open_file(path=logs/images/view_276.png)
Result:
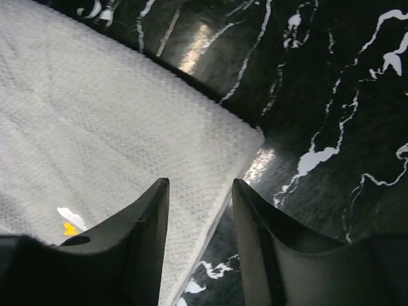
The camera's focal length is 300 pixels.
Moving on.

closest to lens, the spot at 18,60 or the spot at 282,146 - the spot at 282,146
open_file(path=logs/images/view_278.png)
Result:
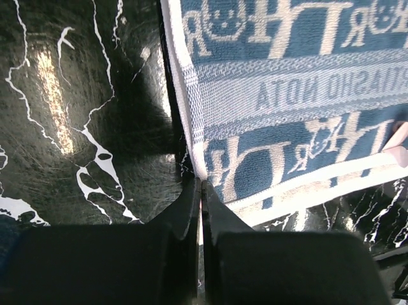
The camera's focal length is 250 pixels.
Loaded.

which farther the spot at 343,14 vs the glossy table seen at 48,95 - the spot at 343,14
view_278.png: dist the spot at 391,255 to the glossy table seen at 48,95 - 45 cm
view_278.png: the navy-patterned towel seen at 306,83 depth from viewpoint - 16 cm
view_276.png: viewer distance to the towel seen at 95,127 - 24 cm
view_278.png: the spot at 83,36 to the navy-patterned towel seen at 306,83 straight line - 13 cm
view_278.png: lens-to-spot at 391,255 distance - 35 cm
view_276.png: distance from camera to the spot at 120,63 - 21 cm
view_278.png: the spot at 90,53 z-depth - 13 cm
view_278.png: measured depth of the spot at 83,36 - 12 cm
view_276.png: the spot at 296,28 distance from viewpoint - 17 cm
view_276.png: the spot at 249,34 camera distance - 18 cm
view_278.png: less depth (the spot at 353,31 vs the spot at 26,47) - the spot at 26,47
